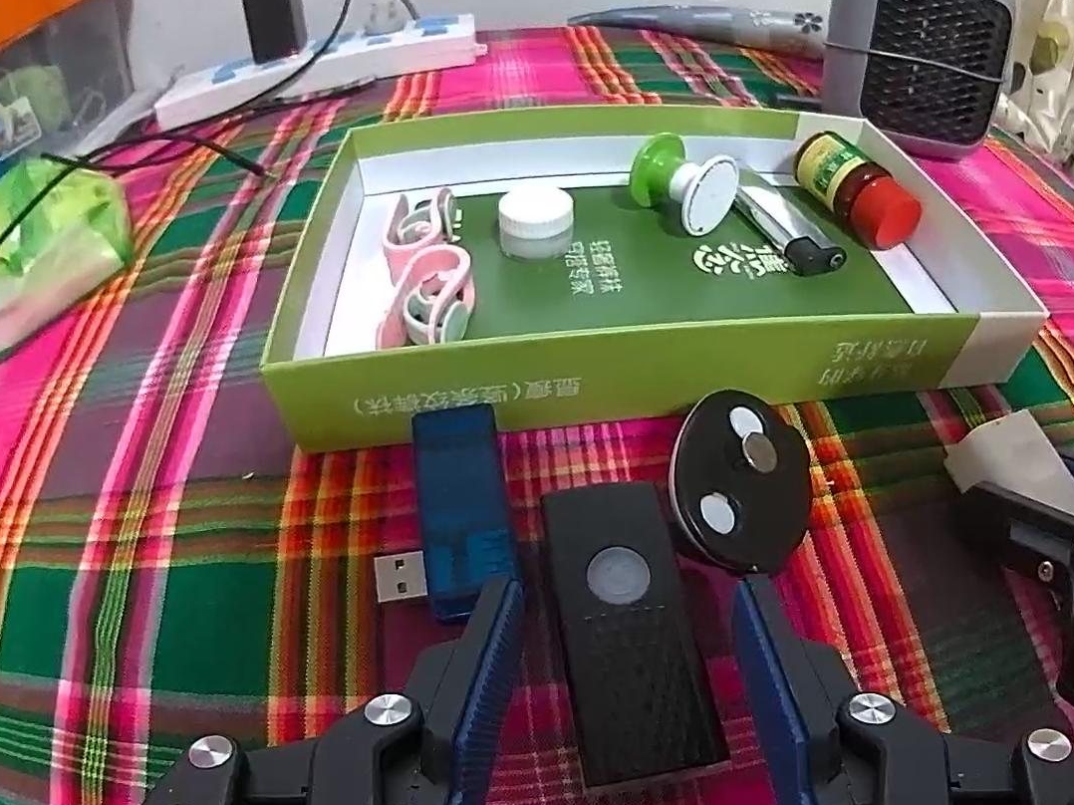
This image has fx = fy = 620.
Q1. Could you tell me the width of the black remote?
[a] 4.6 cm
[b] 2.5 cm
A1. b

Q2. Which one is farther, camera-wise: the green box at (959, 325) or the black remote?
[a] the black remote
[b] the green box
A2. b

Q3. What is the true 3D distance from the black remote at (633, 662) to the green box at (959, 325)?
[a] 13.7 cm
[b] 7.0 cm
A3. a

